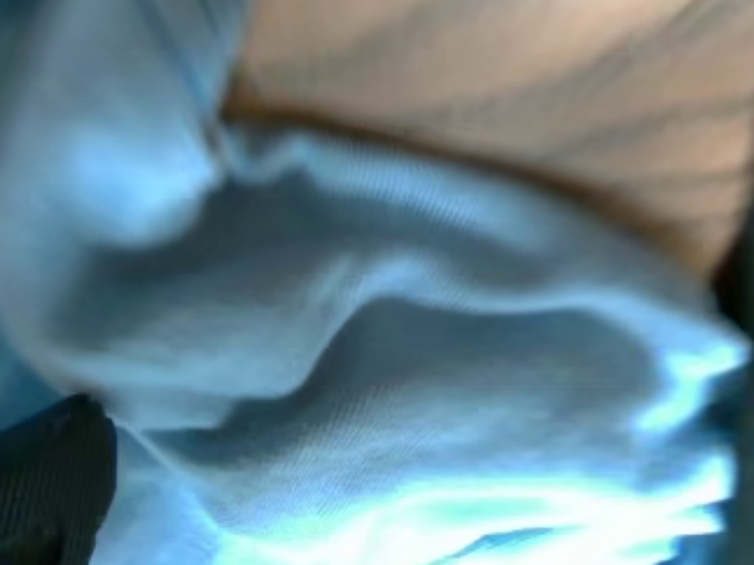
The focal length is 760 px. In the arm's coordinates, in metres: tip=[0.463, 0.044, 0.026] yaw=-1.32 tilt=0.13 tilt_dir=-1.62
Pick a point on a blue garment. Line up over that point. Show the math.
Blue garment: pixel (402, 367)
Where the gripper would land: (455, 310)
Error right in the picture ≈ -0.010 m
Error up in the picture ≈ -0.009 m
Picture right, in the arm's axes = (cos(yaw), sin(yaw)) = (cos(-1.32), sin(-1.32)) = (0.248, -0.969)
Picture up, in the arm's axes = (-sin(yaw), cos(yaw)) = (0.969, 0.248)
Move = error right * picture right + error up * picture up = -0.010 * (0.248, -0.969) + (-0.009) * (0.969, 0.248) = (-0.011, 0.007) m
Goal = tip + move = (0.463, 0.044) + (-0.011, 0.007) = (0.452, 0.051) m
Distance to move = sqrt((-0.011)^2 + 0.007^2) = 0.013 m
Already lined up (within 0.02 m)? 0.013 < 0.02, so yes
